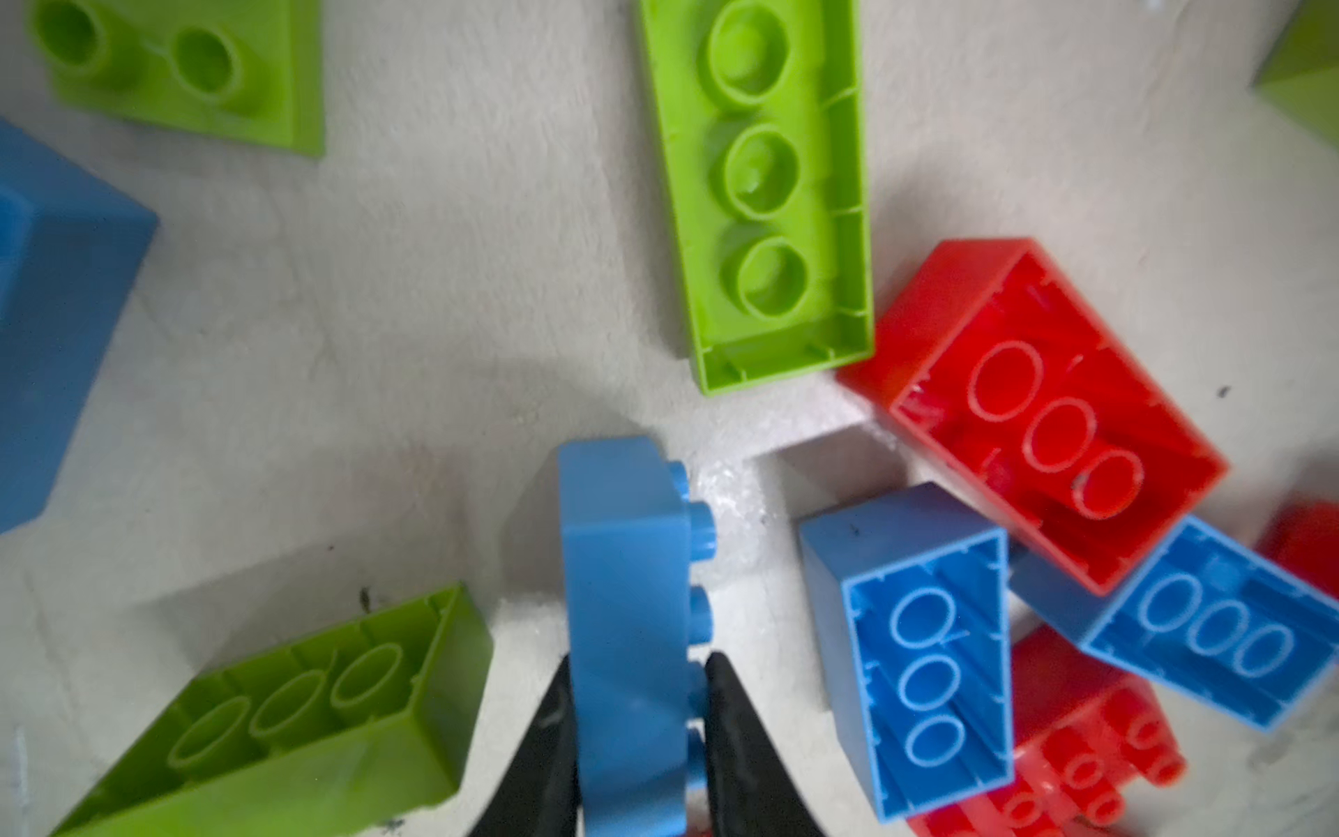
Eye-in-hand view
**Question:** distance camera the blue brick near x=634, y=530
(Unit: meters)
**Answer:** 0.068 meters.

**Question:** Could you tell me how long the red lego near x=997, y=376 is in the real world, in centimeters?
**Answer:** 6.7 centimeters.

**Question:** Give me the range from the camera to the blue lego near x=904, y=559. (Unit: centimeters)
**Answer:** 8.6 centimeters.

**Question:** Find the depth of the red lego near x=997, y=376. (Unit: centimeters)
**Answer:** 8.3 centimeters.

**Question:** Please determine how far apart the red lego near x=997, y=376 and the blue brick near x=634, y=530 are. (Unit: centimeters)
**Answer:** 6.9 centimeters.

